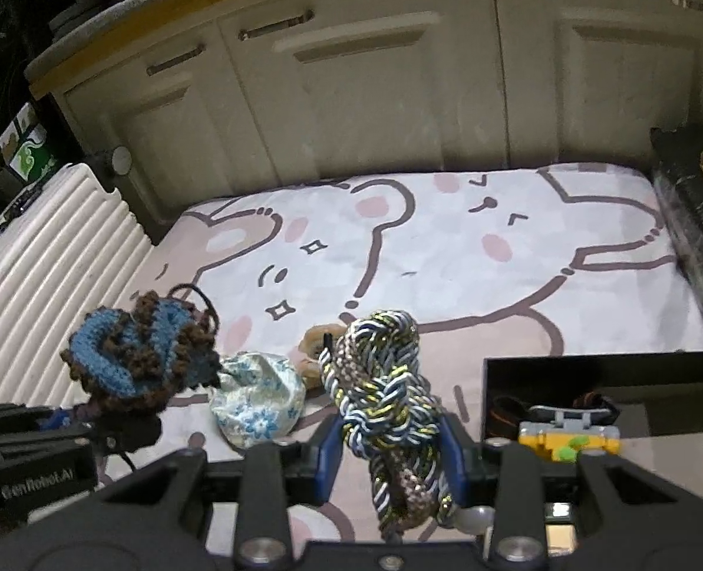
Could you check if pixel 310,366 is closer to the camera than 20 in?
yes
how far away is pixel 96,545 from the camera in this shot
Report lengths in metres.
0.05 m or so.
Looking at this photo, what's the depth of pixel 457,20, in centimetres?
Maybe 43 cm.
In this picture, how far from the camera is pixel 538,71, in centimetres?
Pixel 538,71 sits about 45 cm away.
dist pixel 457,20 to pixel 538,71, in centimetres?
I'd say 11 cm.
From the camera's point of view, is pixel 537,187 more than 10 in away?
yes
